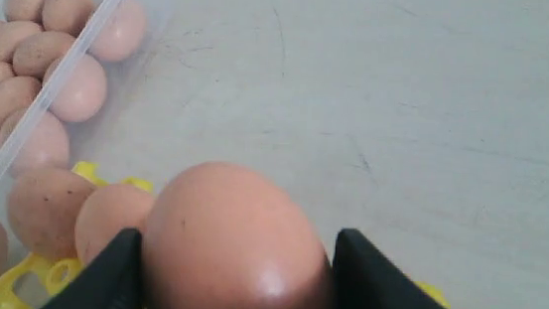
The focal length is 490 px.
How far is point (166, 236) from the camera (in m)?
0.103
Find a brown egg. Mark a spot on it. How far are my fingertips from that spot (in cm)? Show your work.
Where the fingertips would meet: pixel (240, 263), depth ≈ 12.0 cm
Brown egg: pixel (238, 273), depth ≈ 9.5 cm
Ahead = object depth - fingertip depth = 9.5 - 12.0 = -2.5 cm
Right of the fingertips ≈ 0.0 cm
Down from the fingertips ≈ -0.5 cm
Distance = √(ahead² + right² + down²) = √((-2.5)² + 0.0² + (-0.5)²) = 2.5 cm
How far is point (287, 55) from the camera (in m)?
0.326
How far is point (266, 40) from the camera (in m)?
0.344
